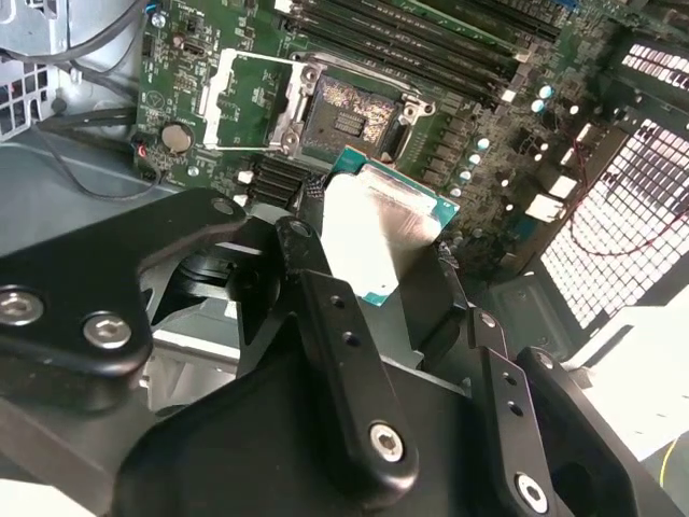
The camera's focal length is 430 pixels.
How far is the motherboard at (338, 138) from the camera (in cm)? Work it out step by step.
Physical span: about 31.8 cm
Edges: (135, 138), (601, 138)
Span in the image = 601 - 135 = 466 px
Depth = focal length * physical span / span in the image = 430 * 31.8 / 466 = 29.3 cm
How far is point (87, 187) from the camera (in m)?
0.294
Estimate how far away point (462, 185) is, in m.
0.323
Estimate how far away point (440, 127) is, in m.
0.298
